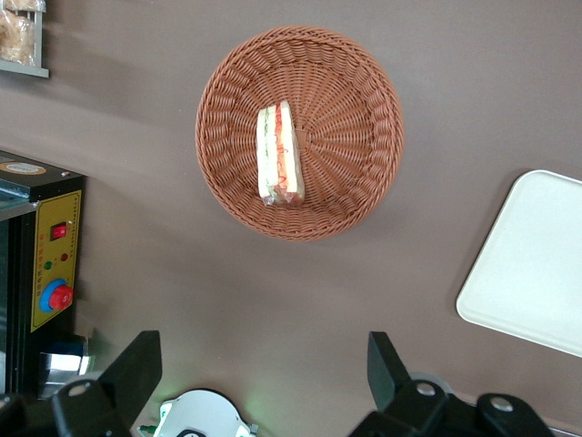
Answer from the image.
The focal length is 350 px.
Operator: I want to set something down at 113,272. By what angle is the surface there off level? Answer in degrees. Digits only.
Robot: 0
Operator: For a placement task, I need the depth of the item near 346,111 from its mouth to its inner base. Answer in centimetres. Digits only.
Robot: 4.6
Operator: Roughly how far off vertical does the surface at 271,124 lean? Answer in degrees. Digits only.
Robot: 44
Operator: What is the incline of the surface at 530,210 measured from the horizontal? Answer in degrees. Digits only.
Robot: 1
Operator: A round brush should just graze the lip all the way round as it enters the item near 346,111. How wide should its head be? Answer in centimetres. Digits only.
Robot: 27.6
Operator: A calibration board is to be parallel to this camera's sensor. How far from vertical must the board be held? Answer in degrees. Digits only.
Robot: 73
